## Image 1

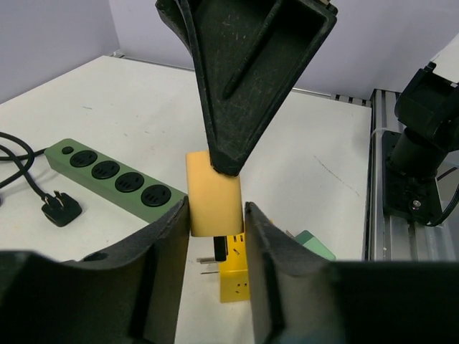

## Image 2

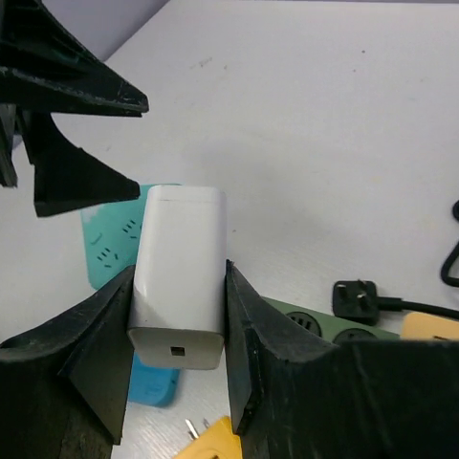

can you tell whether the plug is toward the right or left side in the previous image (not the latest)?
left
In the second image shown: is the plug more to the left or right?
right
